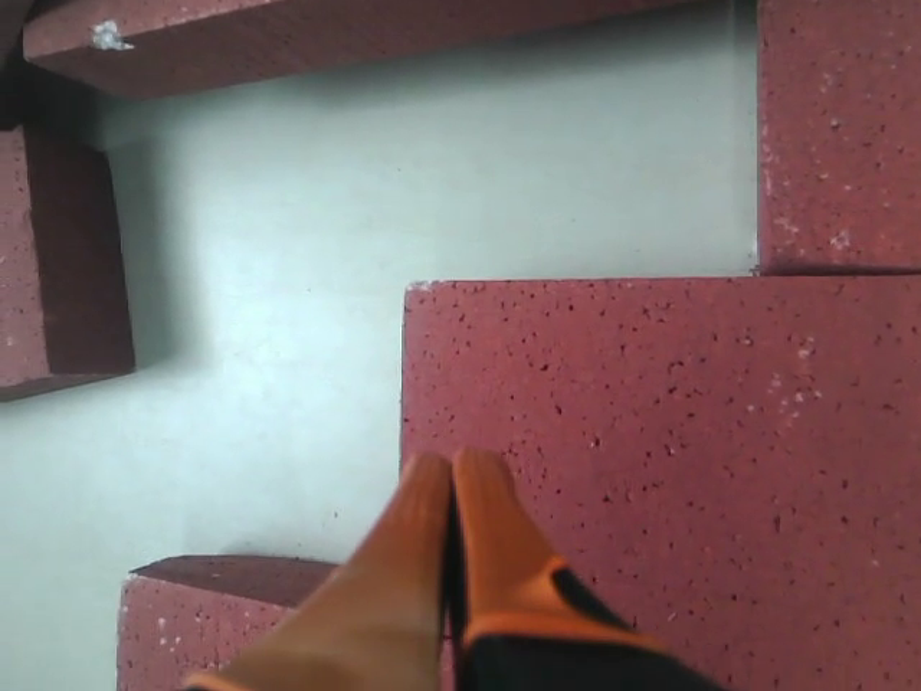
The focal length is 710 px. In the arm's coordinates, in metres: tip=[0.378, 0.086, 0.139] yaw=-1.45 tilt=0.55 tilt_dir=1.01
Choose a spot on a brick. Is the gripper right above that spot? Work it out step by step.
Brick: pixel (662, 448)
Going straight down, the gripper lands at: (600, 414)
Error right in the image ≈ 0.018 m
Error up in the image ≈ -0.008 m
Image right, in the arm's axes = (cos(yaw), sin(yaw)) = (cos(-1.45), sin(-1.45)) = (0.121, -0.993)
Image up, in the arm's axes = (-sin(yaw), cos(yaw)) = (0.993, 0.121)
Move = error right · image right + error up · image up = 0.018 · (0.121, -0.993) + (-0.008) · (0.993, 0.121) = (-0.006, -0.019) m
New position = tip + move = (0.378, 0.086) + (-0.006, -0.019) = (0.372, 0.067) m
Length of the move = √((-0.006)² + (-0.019)²) = 0.01992 m
Lined up (within 0.02 m)? 0.01992 < 0.02, so yes
